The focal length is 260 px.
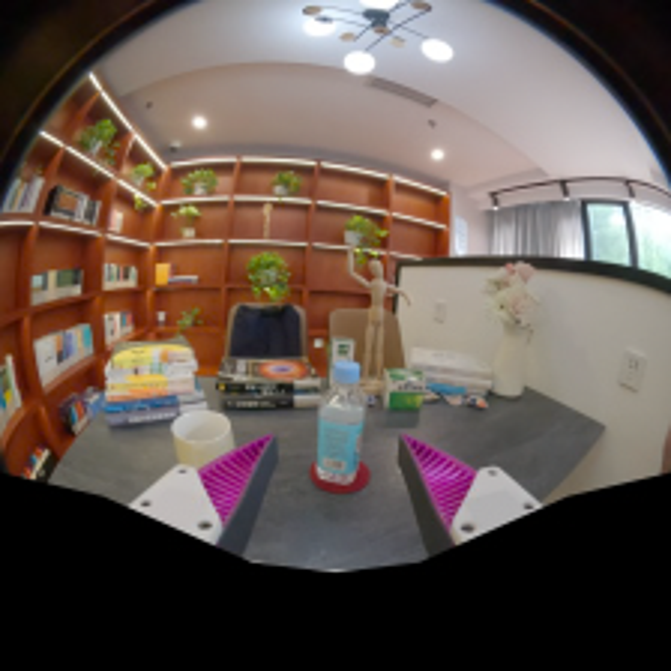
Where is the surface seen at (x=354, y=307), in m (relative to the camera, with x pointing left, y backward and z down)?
(-0.189, -2.776, -0.288)

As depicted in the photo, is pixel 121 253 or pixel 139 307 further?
pixel 139 307

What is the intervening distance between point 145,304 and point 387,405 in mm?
2734

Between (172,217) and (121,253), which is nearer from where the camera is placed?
(121,253)

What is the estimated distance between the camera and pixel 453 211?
2648 millimetres

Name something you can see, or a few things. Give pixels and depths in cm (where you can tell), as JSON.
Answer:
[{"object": "tall clear container", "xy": [339, 432]}, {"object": "grey table", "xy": [331, 546], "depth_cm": 20.8}, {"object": "white partition", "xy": [570, 345]}]

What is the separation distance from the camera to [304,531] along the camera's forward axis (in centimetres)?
22.7

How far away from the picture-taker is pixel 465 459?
1.186 ft

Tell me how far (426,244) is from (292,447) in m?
3.02

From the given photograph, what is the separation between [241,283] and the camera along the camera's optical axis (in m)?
2.44

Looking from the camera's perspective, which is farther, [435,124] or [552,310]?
[435,124]

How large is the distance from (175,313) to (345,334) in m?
2.06

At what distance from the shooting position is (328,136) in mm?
1918

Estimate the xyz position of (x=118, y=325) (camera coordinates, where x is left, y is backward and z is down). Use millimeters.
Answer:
(1958, -1710, -81)

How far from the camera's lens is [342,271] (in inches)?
105.44

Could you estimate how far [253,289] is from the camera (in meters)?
2.25

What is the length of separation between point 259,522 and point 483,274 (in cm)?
106.0

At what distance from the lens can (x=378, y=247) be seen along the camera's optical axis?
2.65 meters
